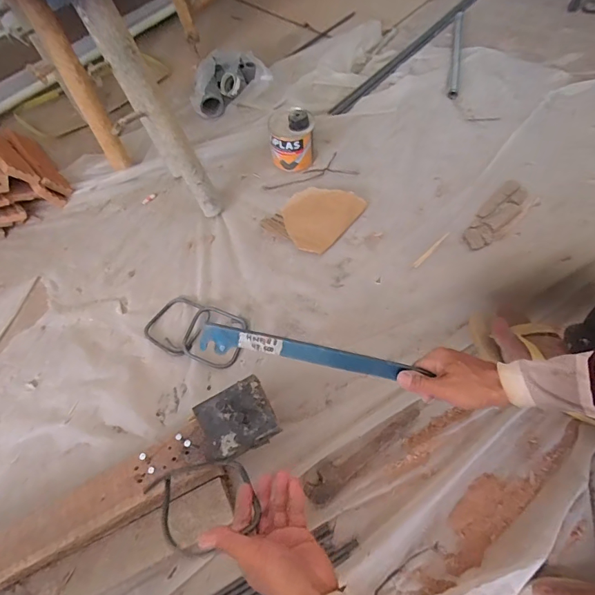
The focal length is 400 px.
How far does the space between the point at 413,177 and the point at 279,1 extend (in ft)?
2.466

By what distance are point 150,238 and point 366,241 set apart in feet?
1.417

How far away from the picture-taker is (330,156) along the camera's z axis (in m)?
0.875

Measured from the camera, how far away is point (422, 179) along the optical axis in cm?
84.9

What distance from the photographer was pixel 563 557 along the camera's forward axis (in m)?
0.500

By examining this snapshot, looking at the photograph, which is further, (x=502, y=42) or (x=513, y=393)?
(x=502, y=42)

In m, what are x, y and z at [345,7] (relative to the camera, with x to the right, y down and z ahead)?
(0.143, -0.866, 1.198)

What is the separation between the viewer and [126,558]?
515 mm

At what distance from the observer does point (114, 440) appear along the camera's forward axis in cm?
61.9

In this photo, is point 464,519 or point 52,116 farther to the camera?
point 52,116

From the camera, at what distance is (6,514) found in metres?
0.570

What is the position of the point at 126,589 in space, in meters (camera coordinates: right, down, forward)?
(-0.218, 0.373, 0.513)

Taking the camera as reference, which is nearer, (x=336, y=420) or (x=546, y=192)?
(x=336, y=420)

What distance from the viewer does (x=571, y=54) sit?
101.7 cm

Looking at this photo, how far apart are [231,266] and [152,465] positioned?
0.373 meters

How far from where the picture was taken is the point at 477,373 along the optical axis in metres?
0.453

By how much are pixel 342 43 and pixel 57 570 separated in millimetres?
1215

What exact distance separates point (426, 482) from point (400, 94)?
84.9 cm

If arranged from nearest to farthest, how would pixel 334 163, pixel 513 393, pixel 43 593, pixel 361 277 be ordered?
pixel 513 393
pixel 43 593
pixel 361 277
pixel 334 163

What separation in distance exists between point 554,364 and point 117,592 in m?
0.589

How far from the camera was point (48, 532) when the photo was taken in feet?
1.567

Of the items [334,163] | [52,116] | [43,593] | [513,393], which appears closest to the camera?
[513,393]

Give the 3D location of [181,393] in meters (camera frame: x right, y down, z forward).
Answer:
(-0.187, 0.154, 0.649)
